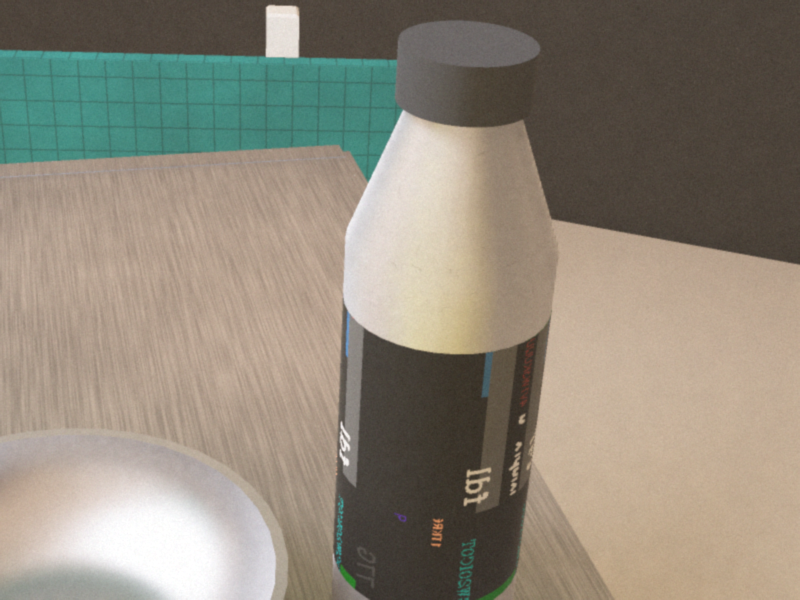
The bottle at (444, 327) lies at roughly 277 millimeters from the camera.
A string stretched from the bottle at (444, 327) to the point at (432, 411) would measure 22 millimeters.
The vector from the point at (526, 598) to the point at (381, 463) has a length of 74 millimeters.
Checking the point at (767, 189) against the point at (193, 542), the one with less depth is the point at (193, 542).
